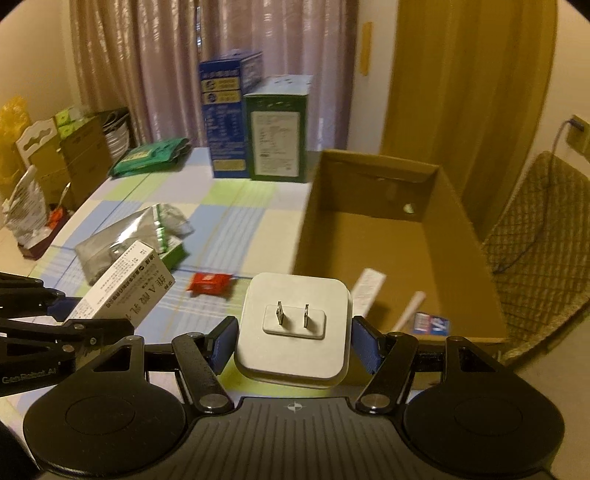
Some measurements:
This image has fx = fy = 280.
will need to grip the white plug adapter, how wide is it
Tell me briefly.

0.049 metres

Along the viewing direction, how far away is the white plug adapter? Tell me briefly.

Roughly 0.115 metres from the viewpoint.

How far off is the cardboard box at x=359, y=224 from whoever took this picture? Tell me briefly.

It's roughly 0.509 metres from the lens.

